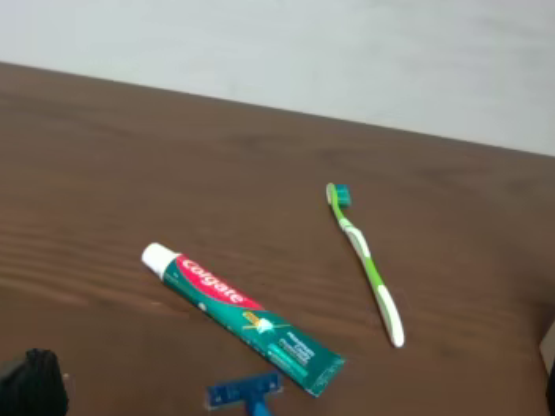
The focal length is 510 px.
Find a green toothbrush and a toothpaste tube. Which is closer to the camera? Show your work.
Green toothbrush: pixel (338, 193), depth ≈ 45.3 cm
Toothpaste tube: pixel (309, 363), depth ≈ 29.2 cm
Comparison: 29.2 < 45.3
Closer to the camera: toothpaste tube
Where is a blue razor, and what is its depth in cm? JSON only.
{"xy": [246, 390], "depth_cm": 28.0}
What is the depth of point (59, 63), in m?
0.598
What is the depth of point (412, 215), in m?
0.467
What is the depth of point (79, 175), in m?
0.430
